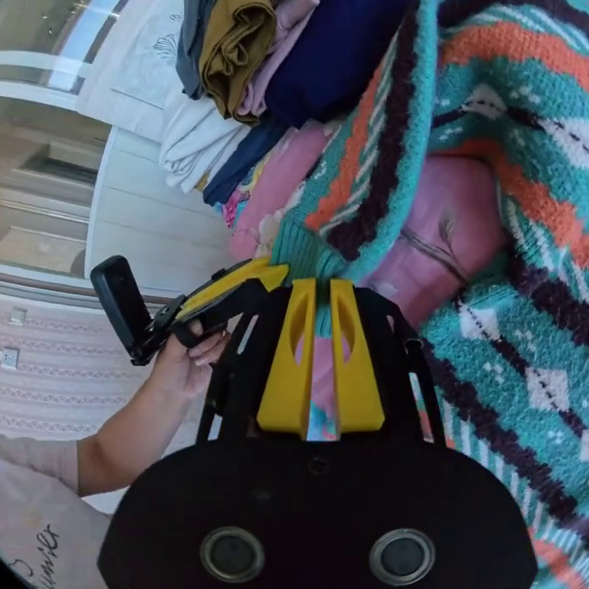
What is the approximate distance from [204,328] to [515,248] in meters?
0.227

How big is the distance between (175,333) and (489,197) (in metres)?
0.262

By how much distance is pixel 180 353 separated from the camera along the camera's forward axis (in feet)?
0.661

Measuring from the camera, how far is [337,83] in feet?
0.600

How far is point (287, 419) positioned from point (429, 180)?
0.189 metres

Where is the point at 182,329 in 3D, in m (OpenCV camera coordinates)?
(-0.092, 0.029, 0.185)

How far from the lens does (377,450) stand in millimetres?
47

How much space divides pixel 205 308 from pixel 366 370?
14.3 centimetres

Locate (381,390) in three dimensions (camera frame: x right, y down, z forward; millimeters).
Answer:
(26, 29, 66)

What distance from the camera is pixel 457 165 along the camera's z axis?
0.135m

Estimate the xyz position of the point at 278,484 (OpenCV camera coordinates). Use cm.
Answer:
(-0.4, 4.2, 4.4)

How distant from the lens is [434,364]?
0.143 meters

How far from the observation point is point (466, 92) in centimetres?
9.3

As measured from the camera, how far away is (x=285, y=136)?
36.5 cm

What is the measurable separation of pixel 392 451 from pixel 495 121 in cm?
17.8

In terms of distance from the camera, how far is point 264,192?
0.380 metres

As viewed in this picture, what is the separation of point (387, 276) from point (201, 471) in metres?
0.182

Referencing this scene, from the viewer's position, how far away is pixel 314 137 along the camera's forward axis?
11.49 inches
